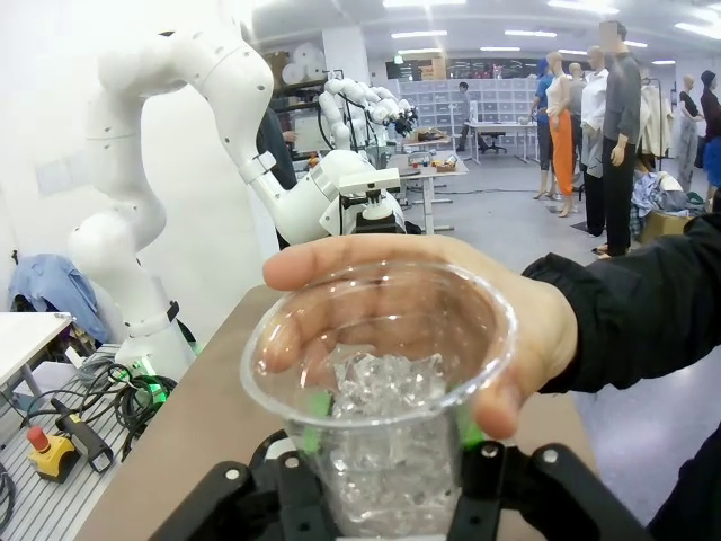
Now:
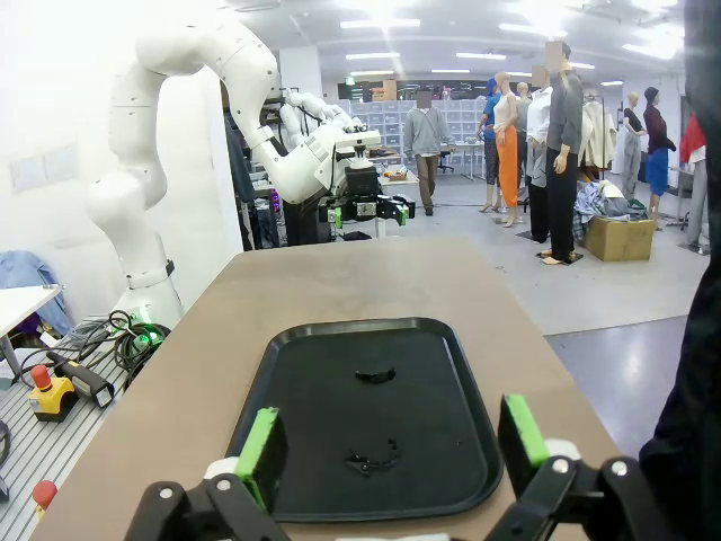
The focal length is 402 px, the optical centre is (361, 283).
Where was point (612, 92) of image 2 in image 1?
[664, 72]
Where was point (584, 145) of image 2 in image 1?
[641, 133]
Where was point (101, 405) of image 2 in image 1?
[100, 469]
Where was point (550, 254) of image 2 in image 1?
[605, 250]
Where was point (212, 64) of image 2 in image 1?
[192, 82]
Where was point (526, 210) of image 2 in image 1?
[581, 197]
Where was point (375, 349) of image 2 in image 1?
hidden
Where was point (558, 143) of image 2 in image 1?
[615, 132]
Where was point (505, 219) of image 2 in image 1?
[560, 207]
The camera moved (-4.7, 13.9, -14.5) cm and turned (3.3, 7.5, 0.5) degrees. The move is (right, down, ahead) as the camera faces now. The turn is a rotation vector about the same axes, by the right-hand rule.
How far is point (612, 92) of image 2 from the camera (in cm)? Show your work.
Same point in image 1: (664, 72)
Lens distortion: too large to triangulate
Estimated depth ≈ 531.5 cm
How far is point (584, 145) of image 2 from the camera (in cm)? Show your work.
Same point in image 1: (641, 133)
Lens distortion: too large to triangulate
Estimated depth ≈ 368.5 cm
